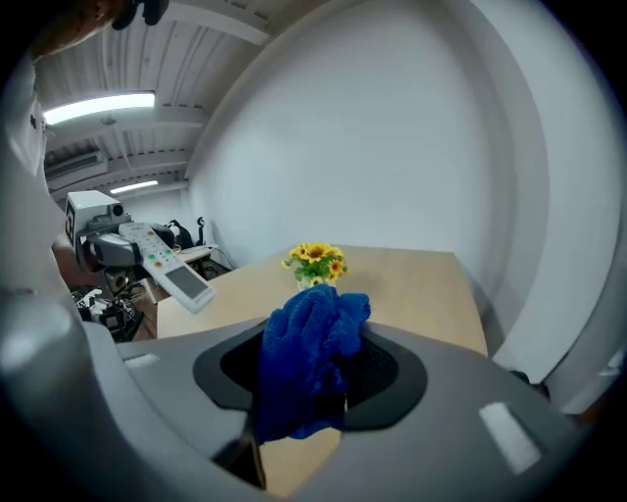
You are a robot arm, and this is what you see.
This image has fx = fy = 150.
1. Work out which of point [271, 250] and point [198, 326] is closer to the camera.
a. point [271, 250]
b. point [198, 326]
b
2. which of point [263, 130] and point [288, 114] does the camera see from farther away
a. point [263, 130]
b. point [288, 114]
a
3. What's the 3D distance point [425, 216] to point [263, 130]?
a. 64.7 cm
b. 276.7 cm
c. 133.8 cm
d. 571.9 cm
c
